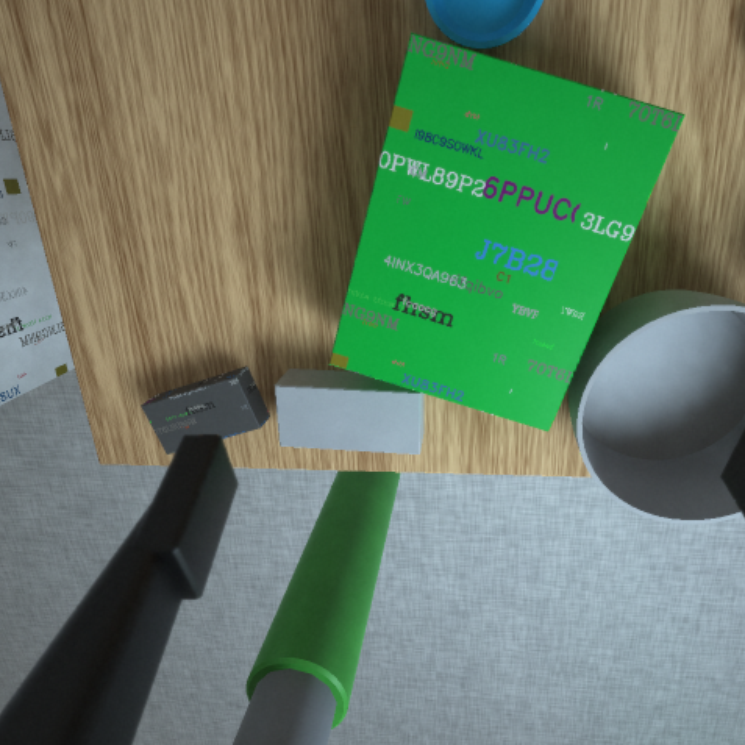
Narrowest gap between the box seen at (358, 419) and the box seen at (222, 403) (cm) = 1.7
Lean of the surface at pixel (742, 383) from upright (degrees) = 90
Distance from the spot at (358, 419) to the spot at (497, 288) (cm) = 12.7
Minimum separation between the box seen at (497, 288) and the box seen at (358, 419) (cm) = 1.0
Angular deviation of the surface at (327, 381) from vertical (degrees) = 2
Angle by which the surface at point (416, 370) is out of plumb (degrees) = 90
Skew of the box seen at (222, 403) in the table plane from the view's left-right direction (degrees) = 21
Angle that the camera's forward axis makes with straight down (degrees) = 24
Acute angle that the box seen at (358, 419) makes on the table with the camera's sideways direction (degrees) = 1
